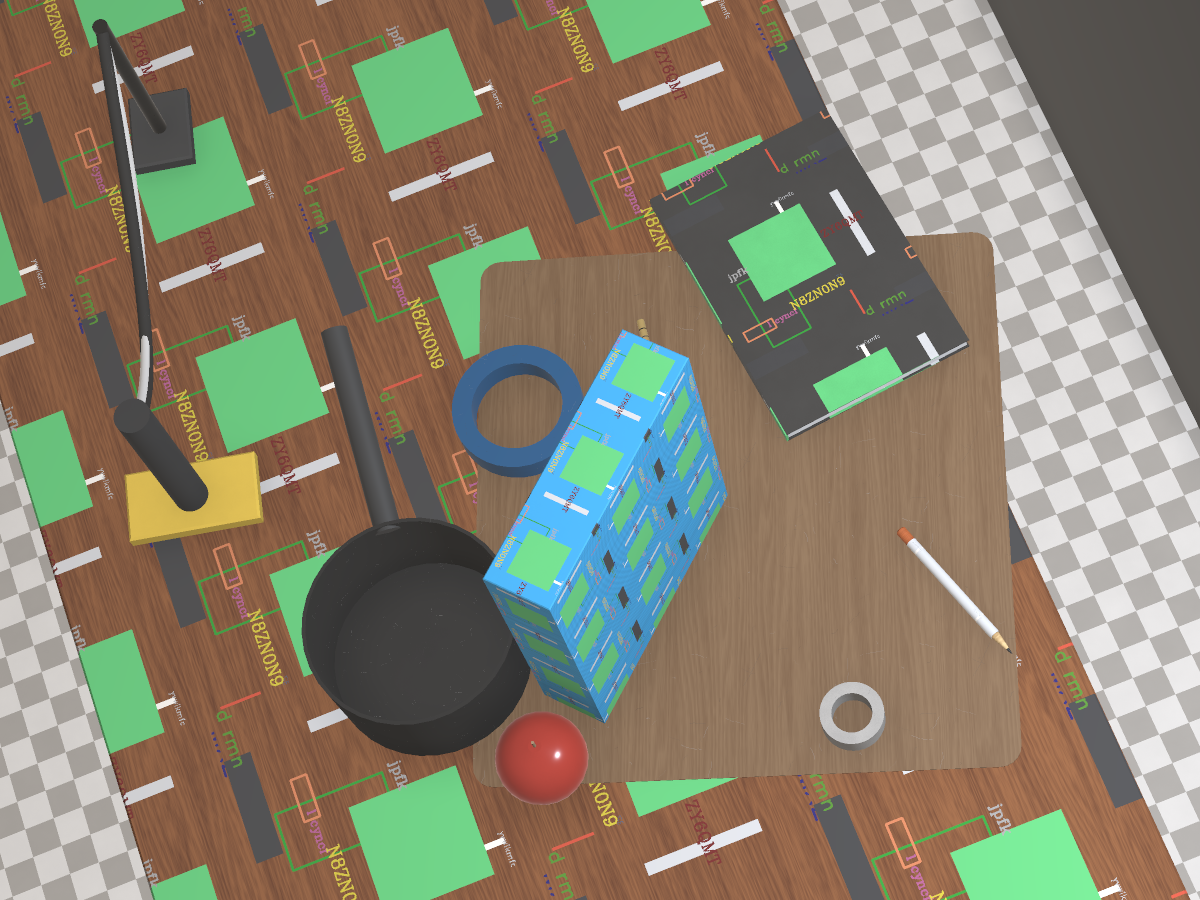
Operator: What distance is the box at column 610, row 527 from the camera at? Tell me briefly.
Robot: Close to 2.13 m.
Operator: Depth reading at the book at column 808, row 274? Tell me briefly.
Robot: Around 2.45 m.
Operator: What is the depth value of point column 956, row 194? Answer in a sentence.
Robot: It's 3.16 m away.
